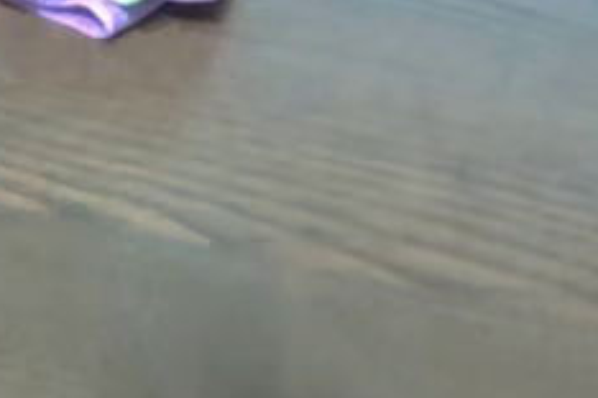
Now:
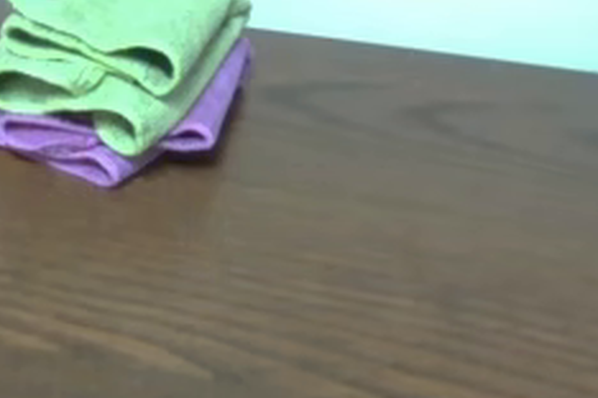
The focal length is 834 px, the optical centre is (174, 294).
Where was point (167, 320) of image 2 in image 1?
[161, 182]
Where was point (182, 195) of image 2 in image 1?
[182, 49]
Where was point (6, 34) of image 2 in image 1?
out of view
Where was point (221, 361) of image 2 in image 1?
[218, 227]
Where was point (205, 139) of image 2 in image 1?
out of view
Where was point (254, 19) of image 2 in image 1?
out of view
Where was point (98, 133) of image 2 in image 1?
out of view
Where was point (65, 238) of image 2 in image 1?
[53, 92]
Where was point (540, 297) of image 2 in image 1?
[562, 172]
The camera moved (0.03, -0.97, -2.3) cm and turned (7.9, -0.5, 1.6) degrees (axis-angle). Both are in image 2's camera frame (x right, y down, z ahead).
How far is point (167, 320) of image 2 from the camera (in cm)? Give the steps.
In image 1: (161, 182)
Lens distortion: small
Corrected for the turn = (161, 182) rotated by (-7.9, 0.5, -1.6) degrees = (167, 298)
Shift in y = 298 − 320 = -22 px
Pixels from centre = 298 − 294 = 4 px
Depth = (focal length × move down − pixels from centre × move ahead) ÷ shift = (834 × (-0.97) − 4 × (-2.3)) ÷ (-22) = (-808.98 − (-9.2)) ÷ (-22) = -799.78 ÷ (-22) = 36.4 cm
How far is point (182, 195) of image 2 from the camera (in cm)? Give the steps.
In image 1: (182, 49)
Lens distortion: small
Corrected for the turn = (182, 49) rotated by (-7.9, 0.5, -1.6) degrees = (184, 170)
Shift in y = 170 − 195 = -25 px
Pixels from centre = 170 − 294 = -124 px
Depth = (focal length × move down − pixels from centre × move ahead) ÷ shift = (834 × (-0.97) − (-124) × (-2.3)) ÷ (-25) = (-808.98 − 285.2) ÷ (-25) = -1094.18 ÷ (-25) = 43.8 cm
